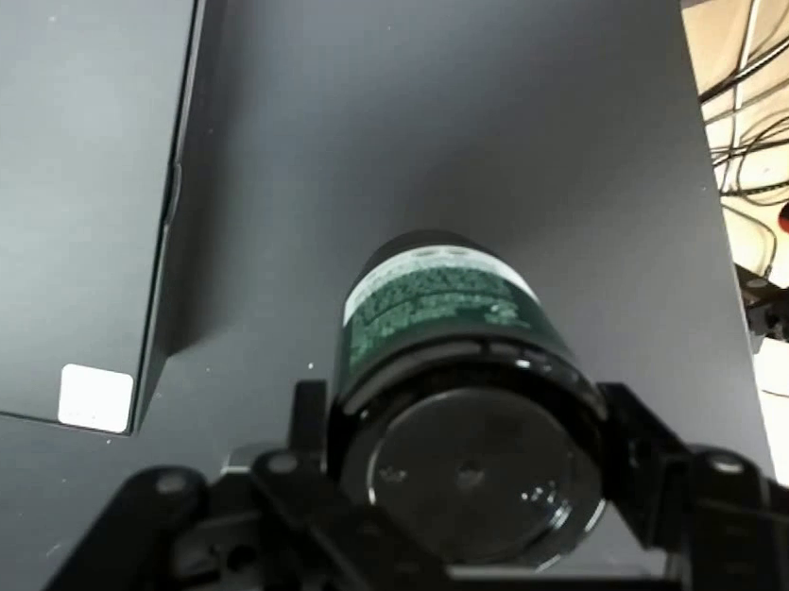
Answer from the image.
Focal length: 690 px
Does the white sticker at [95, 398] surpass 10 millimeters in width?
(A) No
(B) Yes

(B)

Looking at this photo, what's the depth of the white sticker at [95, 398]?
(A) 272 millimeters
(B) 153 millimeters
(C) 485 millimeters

(A)

